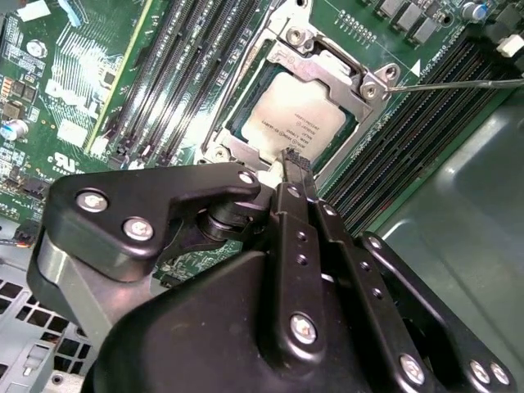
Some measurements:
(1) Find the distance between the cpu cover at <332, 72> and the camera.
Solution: 6.0 inches.
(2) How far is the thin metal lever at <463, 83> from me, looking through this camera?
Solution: 4.9 inches.
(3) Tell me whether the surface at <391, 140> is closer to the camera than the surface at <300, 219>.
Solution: Nope.
